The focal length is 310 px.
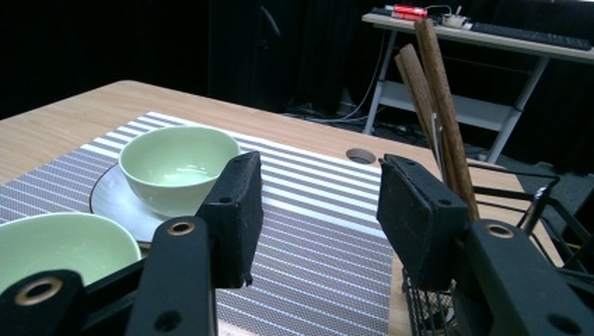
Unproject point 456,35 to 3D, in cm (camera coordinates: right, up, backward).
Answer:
(66.8, 55.3, -126.1)

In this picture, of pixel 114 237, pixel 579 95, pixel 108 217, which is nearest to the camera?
pixel 114 237

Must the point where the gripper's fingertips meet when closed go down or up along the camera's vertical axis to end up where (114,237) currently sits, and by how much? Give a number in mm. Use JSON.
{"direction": "down", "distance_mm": 41}

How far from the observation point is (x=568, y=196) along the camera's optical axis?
1653mm

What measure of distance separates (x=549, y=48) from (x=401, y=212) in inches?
59.25

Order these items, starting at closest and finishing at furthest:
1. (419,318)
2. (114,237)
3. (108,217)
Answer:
1. (114,237)
2. (419,318)
3. (108,217)

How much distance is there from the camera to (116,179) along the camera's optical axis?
350 mm

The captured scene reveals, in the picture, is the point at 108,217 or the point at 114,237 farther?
the point at 108,217

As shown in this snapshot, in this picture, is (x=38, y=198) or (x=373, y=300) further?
(x=38, y=198)

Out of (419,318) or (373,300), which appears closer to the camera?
(419,318)

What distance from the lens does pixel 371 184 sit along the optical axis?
1.421 feet

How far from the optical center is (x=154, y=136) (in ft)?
1.147

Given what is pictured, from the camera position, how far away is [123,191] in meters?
0.349

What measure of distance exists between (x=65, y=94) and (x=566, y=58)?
6.432 feet

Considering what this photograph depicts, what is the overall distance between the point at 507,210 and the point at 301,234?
0.293m

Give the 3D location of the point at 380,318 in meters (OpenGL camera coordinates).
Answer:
(0.073, -0.131, -0.263)

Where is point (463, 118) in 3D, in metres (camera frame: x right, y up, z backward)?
(0.962, 0.287, -1.744)

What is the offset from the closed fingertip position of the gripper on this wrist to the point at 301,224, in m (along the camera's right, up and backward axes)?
(-0.002, -0.058, -0.238)

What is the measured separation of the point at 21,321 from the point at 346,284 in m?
0.273

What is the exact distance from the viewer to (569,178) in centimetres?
183.0

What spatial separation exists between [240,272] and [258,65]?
1637 millimetres

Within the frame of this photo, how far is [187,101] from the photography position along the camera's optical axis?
611 millimetres

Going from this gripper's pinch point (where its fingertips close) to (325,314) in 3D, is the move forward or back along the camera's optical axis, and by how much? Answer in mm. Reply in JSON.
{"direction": "forward", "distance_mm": 150}

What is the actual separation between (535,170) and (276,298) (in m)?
2.189

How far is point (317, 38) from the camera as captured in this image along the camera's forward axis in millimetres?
2011

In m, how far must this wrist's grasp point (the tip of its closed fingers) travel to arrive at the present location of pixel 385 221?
0.028

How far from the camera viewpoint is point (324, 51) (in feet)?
6.667
